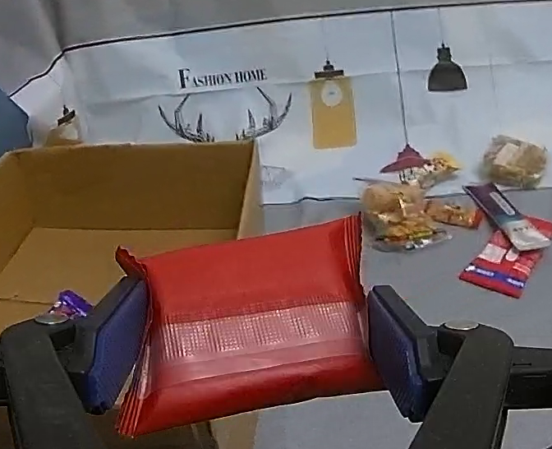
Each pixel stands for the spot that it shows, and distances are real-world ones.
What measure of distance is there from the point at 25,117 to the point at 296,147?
35.4 cm

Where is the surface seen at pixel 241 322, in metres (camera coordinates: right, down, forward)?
(-0.007, 0.021, 0.127)

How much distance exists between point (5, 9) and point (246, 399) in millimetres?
806

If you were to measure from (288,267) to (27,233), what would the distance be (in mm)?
549

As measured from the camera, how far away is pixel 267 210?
679 millimetres

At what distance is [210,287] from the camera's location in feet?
0.435

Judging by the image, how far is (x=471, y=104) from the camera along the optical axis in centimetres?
75.9

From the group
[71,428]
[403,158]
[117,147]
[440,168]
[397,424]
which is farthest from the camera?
[403,158]

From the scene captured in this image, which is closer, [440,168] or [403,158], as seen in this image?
[440,168]

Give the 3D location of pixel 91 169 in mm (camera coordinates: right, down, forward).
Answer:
(-183, -52, 593)

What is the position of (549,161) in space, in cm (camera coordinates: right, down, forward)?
(32.6, -6.8, 67.8)

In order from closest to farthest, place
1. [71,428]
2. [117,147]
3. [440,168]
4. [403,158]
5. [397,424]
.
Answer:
[71,428] → [397,424] → [117,147] → [440,168] → [403,158]

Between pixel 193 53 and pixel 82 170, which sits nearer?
pixel 82 170

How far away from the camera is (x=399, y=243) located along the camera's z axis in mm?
589

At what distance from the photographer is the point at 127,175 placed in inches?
23.34

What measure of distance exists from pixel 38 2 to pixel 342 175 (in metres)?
0.477

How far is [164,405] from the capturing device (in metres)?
0.116

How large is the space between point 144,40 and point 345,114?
0.943ft

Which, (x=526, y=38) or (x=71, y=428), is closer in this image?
(x=71, y=428)

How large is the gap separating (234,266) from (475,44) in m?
0.718

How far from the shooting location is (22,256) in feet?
1.927

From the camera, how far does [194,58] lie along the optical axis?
79.9cm

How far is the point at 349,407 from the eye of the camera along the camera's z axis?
0.438 m
